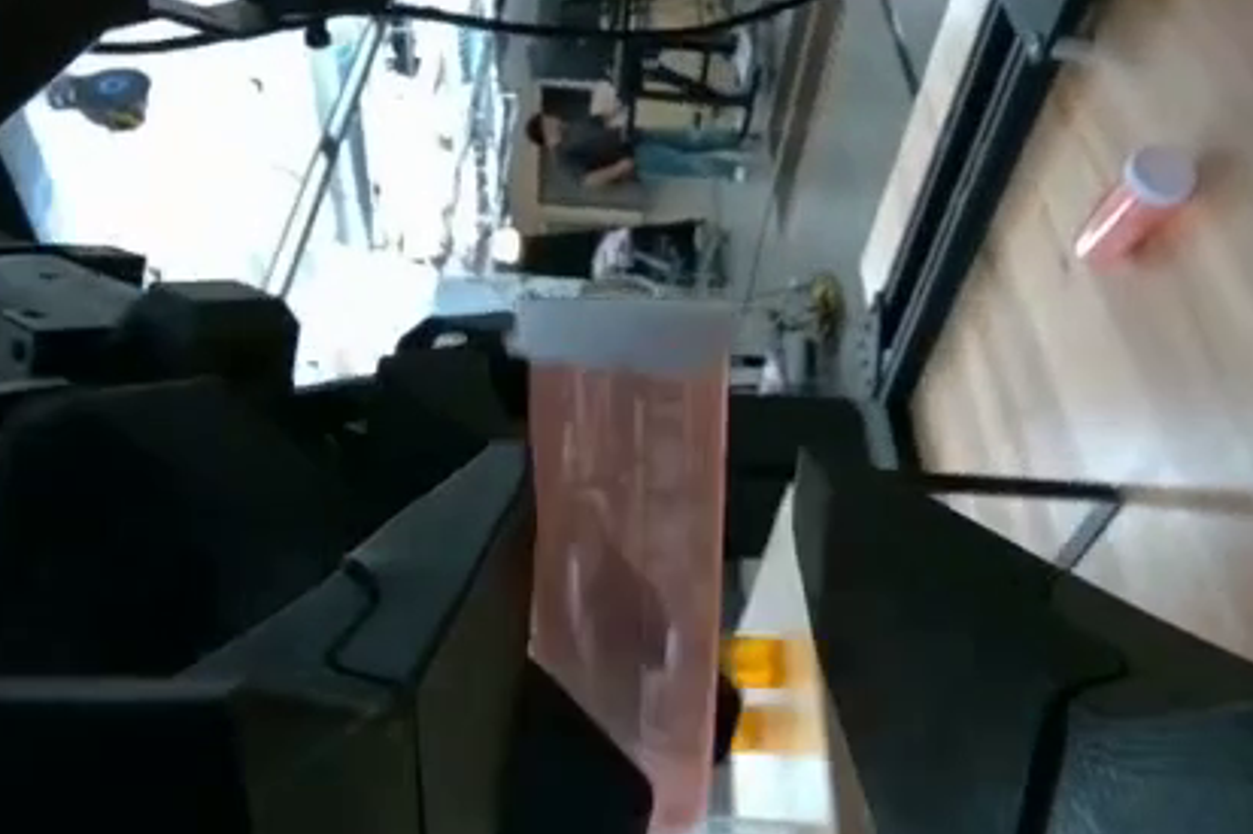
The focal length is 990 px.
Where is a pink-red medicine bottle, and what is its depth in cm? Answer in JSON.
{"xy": [1154, 186], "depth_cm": 38.9}
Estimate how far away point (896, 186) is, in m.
0.765
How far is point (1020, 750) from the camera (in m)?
0.063
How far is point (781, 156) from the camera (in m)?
4.915
